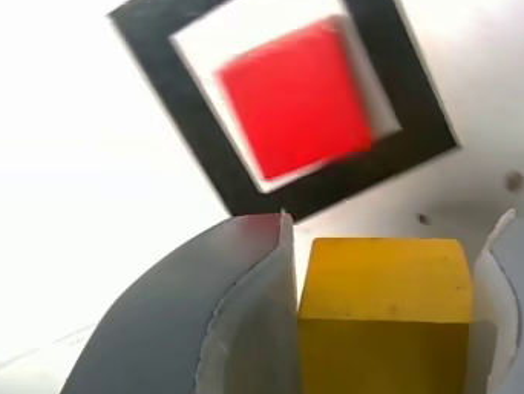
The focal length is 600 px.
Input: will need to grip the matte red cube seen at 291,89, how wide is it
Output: About 0.039 metres across.
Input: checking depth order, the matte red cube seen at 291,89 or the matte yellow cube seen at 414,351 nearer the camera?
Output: Pretty sure it's the matte yellow cube.
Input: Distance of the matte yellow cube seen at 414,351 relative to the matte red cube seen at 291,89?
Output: I'd say 0.104 metres.
